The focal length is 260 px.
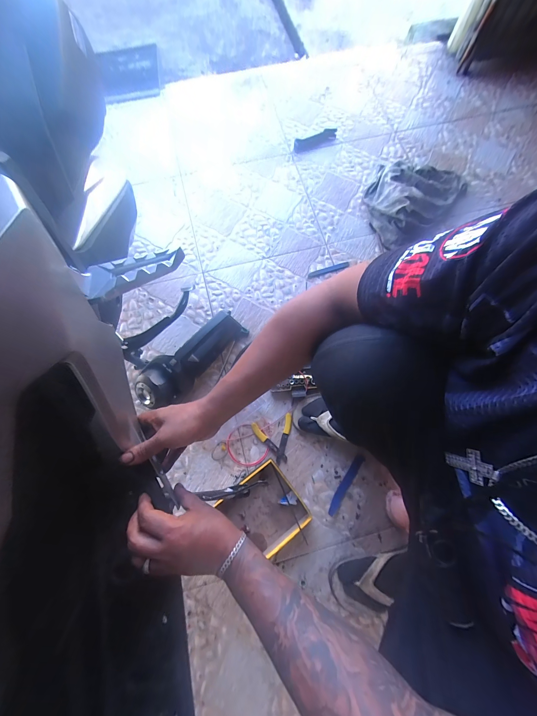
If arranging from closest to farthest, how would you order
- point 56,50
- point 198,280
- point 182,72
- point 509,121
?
point 56,50 < point 198,280 < point 509,121 < point 182,72

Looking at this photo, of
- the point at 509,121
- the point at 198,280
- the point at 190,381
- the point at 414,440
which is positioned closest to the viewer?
the point at 414,440

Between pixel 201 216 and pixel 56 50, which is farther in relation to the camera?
pixel 201 216

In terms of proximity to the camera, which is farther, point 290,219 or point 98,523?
point 290,219

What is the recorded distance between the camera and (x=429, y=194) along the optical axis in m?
0.844

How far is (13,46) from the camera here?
1.000 feet

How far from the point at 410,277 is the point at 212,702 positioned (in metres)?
0.879

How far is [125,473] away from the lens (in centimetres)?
35.6

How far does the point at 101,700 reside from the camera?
1.051ft

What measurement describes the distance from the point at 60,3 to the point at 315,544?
3.371 feet

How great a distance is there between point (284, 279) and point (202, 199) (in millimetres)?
396

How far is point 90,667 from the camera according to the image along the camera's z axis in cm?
32.0

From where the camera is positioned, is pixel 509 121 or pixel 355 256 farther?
pixel 509 121

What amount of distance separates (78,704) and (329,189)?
48.35 inches

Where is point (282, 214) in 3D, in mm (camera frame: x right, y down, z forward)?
(47, -478, 877)

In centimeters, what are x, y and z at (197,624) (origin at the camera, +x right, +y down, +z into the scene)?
(-15.4, 58.1, 57.5)

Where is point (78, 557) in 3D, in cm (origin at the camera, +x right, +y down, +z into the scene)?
(-23.7, 24.9, 32.9)

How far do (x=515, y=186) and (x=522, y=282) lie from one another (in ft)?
3.876

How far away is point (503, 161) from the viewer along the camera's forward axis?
94.2 centimetres

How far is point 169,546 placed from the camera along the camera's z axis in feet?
0.998

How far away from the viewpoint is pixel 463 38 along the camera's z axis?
1024mm

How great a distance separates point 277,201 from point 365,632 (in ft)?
3.886

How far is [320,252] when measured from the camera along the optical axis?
830 millimetres
